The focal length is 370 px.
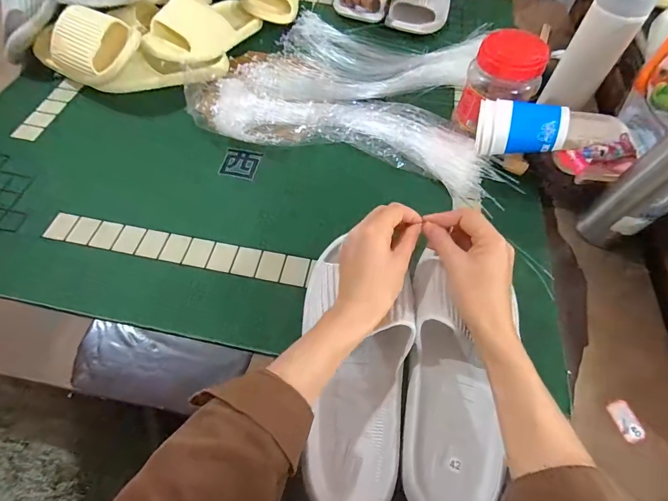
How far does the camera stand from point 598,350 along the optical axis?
1.364 feet

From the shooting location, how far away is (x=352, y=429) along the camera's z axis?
0.35 meters

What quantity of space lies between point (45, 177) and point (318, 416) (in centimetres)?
56.3

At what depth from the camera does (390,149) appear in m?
0.55

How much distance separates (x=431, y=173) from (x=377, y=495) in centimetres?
39.0

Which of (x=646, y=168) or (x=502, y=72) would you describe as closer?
(x=646, y=168)

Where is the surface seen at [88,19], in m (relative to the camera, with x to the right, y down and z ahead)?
(-0.394, -0.370, 0.589)

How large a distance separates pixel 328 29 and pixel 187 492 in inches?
30.03

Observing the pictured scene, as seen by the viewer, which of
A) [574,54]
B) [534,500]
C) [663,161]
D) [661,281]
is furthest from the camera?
[574,54]

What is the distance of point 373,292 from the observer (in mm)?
347

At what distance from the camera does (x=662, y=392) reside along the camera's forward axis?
399mm

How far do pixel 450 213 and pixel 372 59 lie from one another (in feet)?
1.51

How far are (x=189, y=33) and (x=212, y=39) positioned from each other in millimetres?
38

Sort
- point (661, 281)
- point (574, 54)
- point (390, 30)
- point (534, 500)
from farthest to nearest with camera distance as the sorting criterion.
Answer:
1. point (390, 30)
2. point (574, 54)
3. point (661, 281)
4. point (534, 500)

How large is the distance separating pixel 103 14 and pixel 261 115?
341 mm

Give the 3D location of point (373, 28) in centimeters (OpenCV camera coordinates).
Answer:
(7.7, -43.5, 72.8)

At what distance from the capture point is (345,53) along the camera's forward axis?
71.5 cm

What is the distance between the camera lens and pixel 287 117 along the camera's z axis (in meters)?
0.56

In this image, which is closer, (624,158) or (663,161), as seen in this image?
(663,161)

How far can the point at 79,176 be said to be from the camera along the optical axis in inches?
25.28

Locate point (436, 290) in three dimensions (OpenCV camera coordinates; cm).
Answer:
(10.4, 4.0, 38.4)

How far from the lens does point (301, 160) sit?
609 mm

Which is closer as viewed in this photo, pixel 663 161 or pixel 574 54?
pixel 663 161
